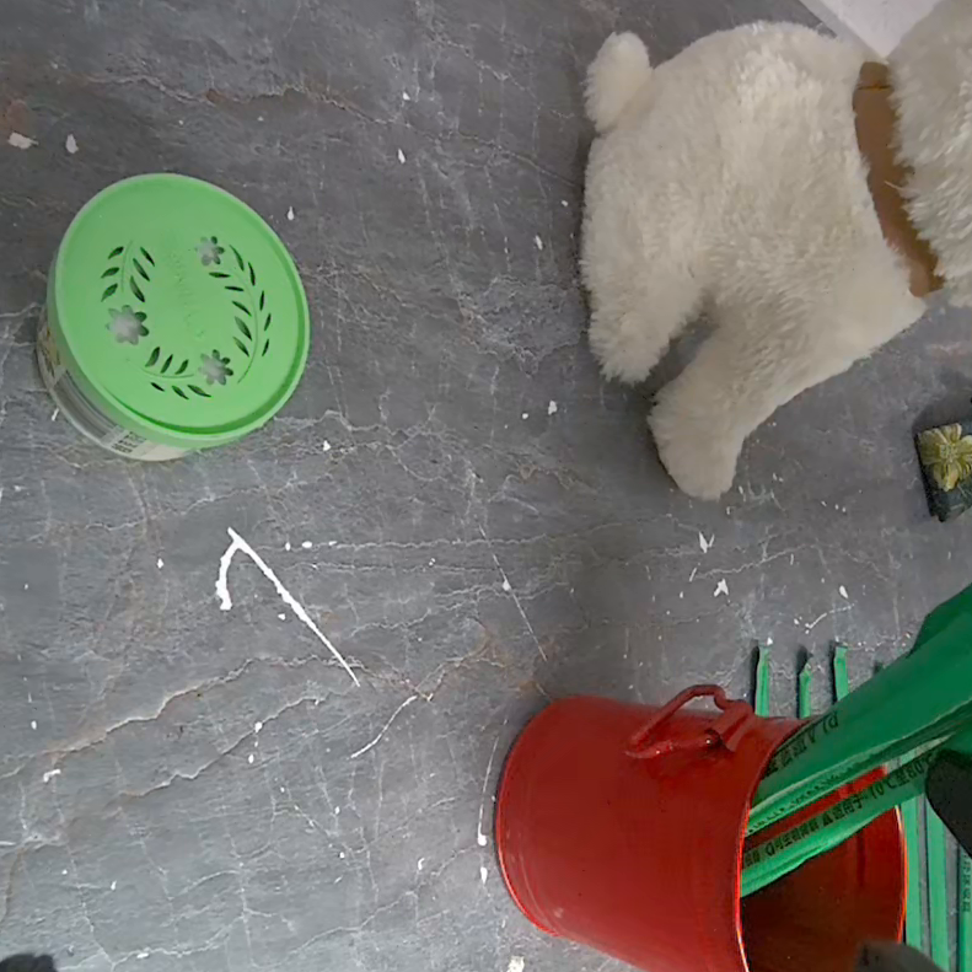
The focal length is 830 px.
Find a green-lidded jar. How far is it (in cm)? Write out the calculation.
Location: (181, 316)
Endpoints: (46, 294), (309, 350)
Apparent span = √((309 − 46)² + (350 − 294)²) = 269 px
Actual span ≈ 6.8 cm
Depth = focal length × actual span / apparent span = 830 × 6.8 / 269 = 21.0 cm
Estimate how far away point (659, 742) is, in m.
0.272
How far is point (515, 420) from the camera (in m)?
0.345
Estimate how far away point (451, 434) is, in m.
0.326
